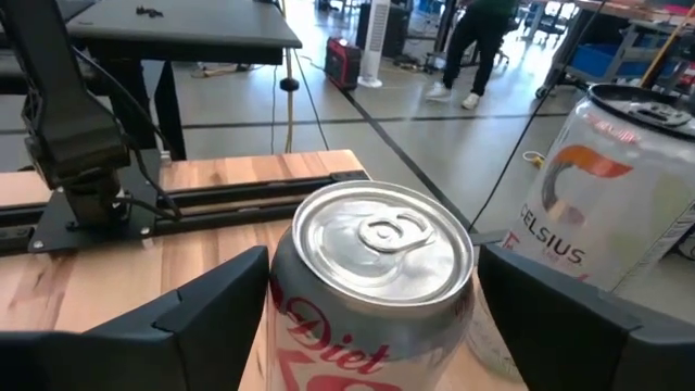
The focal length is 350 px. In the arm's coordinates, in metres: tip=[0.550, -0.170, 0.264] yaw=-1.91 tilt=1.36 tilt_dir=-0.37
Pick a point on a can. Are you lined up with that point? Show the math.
Can: pixel (606, 213)
Spot straight below the gripper: (379, 257)
Gap right in the image ≈ 0.088 m
Gap up in the image ≈ 0.027 m
Image right, in the arm's axes = (cos(yaw), sin(yaw)) = (cos(-1.91), sin(-1.91)) = (-0.333, -0.943)
Image up, in the arm's axes = (-sin(yaw), cos(yaw)) = (0.943, -0.333)
Move = gap right × image right + gap up × image up = 0.088 × (-0.333, -0.943) + 0.027 × (0.943, -0.333) = (-0.004, -0.092) m
Goal = tip + move = (0.550, -0.170) + (-0.004, -0.092) = (0.546, -0.262) m
Distance to move = √((-0.004)² + (-0.092)²) = 0.092 m
Lined up (within 0.02 m)? 0.092 ≥ 0.02, so no
